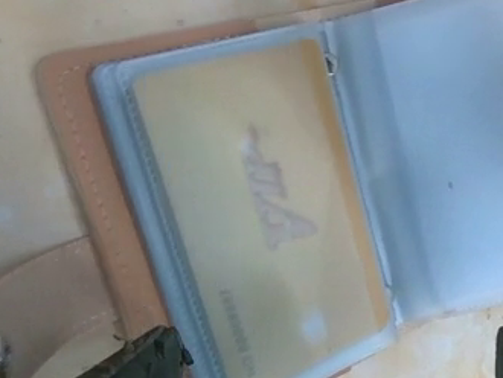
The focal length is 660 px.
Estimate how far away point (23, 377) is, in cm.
14.7
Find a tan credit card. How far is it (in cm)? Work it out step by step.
Position in the image: (238, 110)
Edge pixels: (223, 59), (318, 360)
Apparent size = sqrt((318 - 223)^2 + (360 - 59)^2) = 316 px
Physical size: about 8.5 cm
Depth = focal length * physical size / apparent size = 660 * 8.5 / 316 = 17.8 cm
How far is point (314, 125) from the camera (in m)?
0.188
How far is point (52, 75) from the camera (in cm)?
15.2
